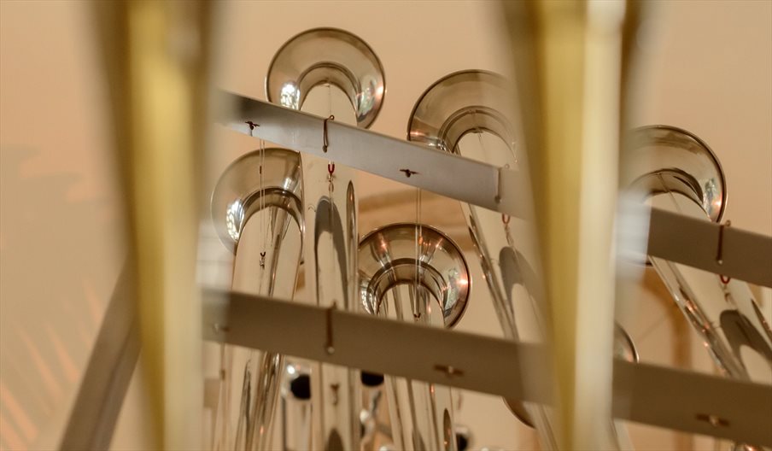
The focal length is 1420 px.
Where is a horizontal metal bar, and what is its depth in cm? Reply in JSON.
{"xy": [378, 153], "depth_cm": 104.3}
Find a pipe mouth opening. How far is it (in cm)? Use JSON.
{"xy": [412, 270], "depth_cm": 142.3}
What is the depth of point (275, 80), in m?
1.40
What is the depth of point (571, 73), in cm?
68.8
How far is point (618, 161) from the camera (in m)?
0.69
